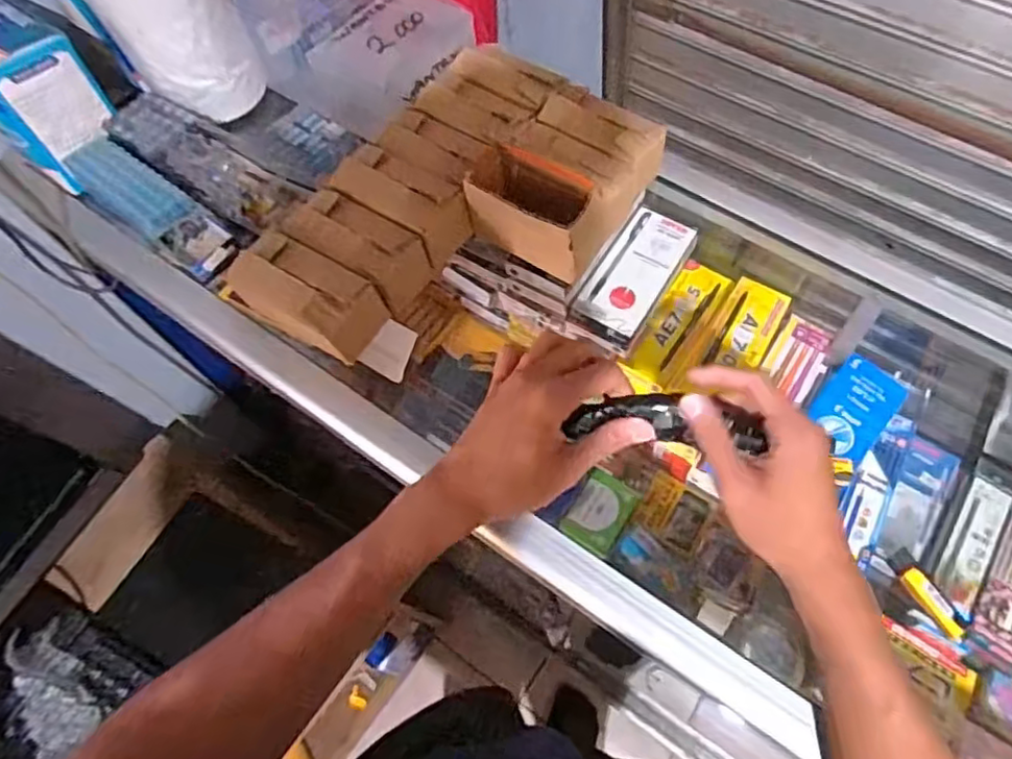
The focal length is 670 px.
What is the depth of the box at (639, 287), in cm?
66.2
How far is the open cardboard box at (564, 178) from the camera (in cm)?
56.6
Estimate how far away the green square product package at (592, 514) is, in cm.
87.1
